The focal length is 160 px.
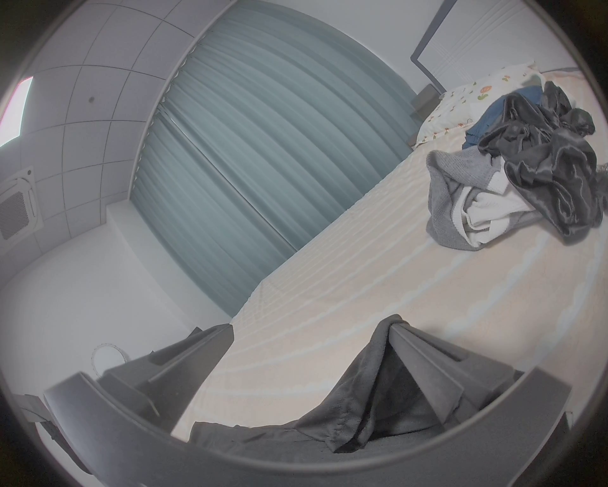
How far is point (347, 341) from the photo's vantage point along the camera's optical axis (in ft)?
0.732

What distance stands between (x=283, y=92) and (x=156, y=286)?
2.636 metres

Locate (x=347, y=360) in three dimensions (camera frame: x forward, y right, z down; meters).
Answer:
(0.192, 0.060, 0.162)

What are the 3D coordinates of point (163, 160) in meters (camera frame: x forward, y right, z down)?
(1.488, -1.721, -1.005)

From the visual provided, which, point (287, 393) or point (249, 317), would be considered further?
point (249, 317)

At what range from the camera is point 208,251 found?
183.8 cm

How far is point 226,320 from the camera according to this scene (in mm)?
2191

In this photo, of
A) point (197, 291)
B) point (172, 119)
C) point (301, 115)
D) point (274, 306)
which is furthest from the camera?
point (197, 291)

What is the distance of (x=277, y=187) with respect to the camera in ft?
4.611

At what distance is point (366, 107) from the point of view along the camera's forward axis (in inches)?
40.32

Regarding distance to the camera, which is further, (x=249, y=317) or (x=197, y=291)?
(x=197, y=291)

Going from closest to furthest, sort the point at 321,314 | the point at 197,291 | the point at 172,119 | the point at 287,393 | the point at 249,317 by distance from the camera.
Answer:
the point at 287,393 → the point at 321,314 → the point at 249,317 → the point at 172,119 → the point at 197,291

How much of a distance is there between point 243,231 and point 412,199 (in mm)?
1559

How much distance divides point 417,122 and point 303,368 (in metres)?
1.709

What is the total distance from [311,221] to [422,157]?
39.05 inches

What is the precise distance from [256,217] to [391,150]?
4.406ft

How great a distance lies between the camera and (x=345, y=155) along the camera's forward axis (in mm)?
1189

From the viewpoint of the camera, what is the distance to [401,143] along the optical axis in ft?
3.544

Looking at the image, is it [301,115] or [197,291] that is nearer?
[301,115]

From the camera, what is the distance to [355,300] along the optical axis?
0.291 metres

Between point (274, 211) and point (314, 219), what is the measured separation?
0.388 m

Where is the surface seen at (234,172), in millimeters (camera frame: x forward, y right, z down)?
(1426, -659, -669)

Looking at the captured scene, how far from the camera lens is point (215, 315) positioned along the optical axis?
2106 millimetres
